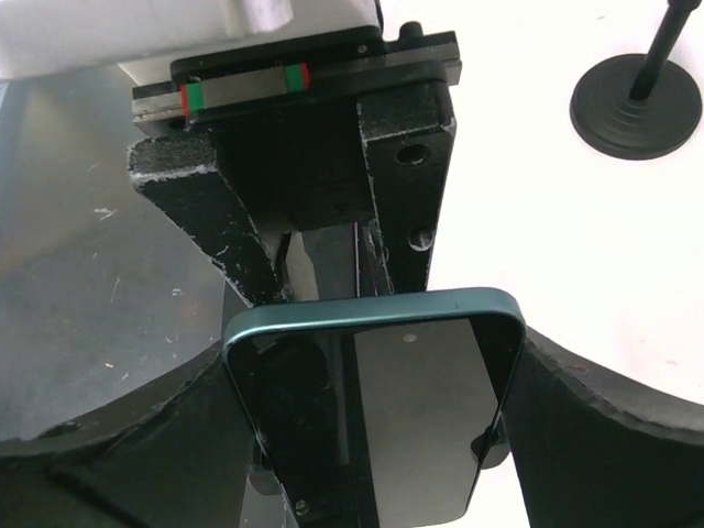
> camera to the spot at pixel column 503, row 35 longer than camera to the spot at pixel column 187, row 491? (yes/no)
yes
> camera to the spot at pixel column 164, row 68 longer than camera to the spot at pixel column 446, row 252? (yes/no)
no
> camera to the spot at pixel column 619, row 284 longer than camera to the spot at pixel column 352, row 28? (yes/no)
yes
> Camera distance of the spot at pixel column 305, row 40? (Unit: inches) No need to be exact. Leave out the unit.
4
